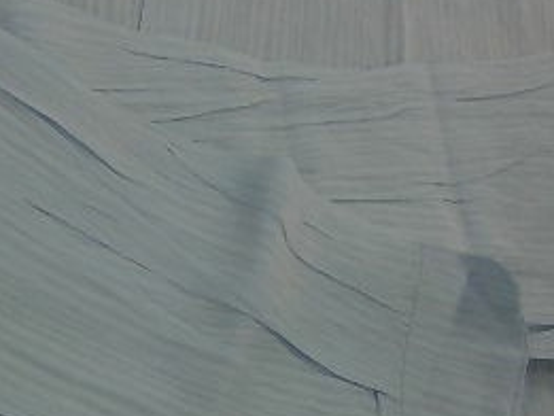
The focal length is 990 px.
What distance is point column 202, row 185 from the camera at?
About 39cm

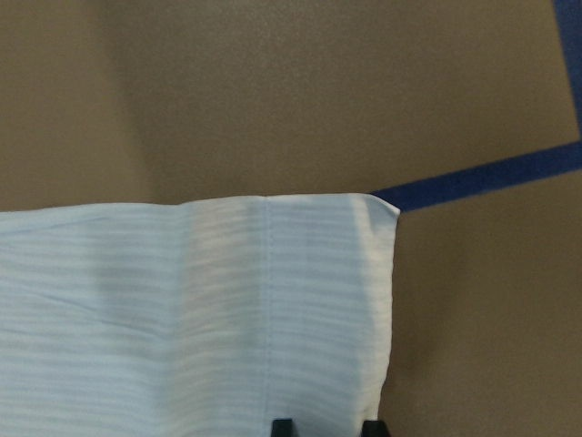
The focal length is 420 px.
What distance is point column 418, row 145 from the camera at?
About 15cm

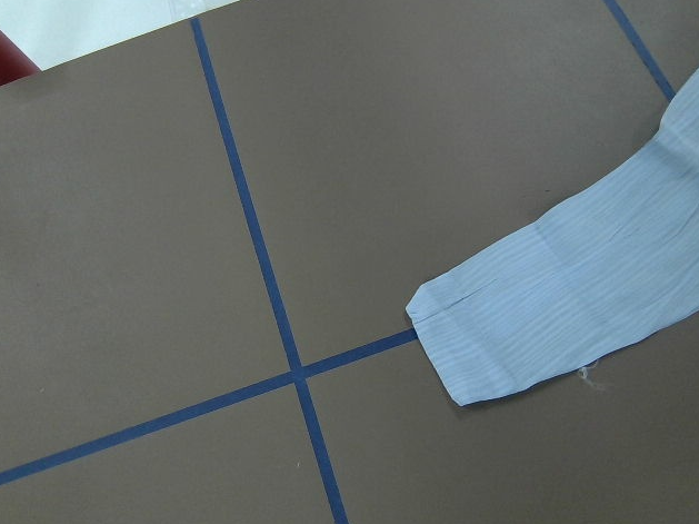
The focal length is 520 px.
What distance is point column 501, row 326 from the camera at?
About 43cm

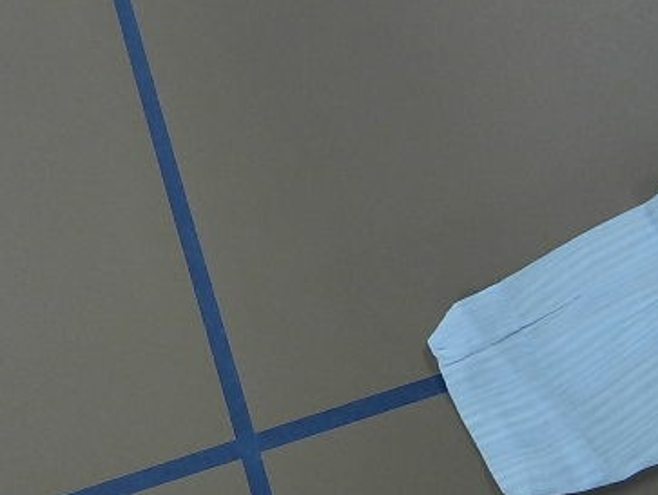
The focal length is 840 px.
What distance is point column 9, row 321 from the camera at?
About 46cm

